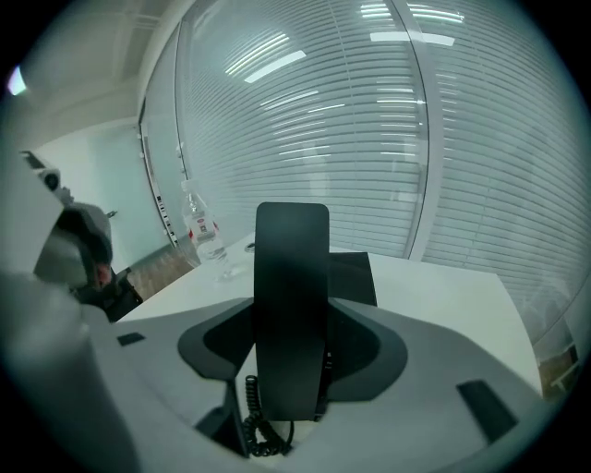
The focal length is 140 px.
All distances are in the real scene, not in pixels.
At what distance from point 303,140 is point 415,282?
0.44 meters

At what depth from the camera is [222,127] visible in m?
0.42

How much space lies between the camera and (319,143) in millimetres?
312

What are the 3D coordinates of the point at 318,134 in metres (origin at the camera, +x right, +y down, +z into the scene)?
(0.055, -0.247, 0.302)

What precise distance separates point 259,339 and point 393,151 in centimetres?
38.0

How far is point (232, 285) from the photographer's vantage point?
0.983 ft

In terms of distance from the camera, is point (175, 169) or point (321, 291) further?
point (175, 169)

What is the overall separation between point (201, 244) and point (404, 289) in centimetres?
42.6

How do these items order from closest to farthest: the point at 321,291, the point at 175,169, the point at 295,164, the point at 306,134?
the point at 321,291, the point at 306,134, the point at 295,164, the point at 175,169

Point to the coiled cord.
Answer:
(259, 418)

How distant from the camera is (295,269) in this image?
9.2 cm

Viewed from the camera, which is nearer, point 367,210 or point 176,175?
point 367,210

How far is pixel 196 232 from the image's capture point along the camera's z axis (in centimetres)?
23.2

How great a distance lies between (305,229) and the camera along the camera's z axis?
93 millimetres

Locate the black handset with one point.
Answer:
[290, 304]

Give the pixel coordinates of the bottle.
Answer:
(205, 237)

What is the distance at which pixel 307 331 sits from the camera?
0.09 m

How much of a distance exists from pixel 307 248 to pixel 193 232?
0.24 metres

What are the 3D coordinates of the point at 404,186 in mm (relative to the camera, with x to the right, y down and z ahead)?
(244, -107, 257)

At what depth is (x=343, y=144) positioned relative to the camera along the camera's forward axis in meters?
0.29
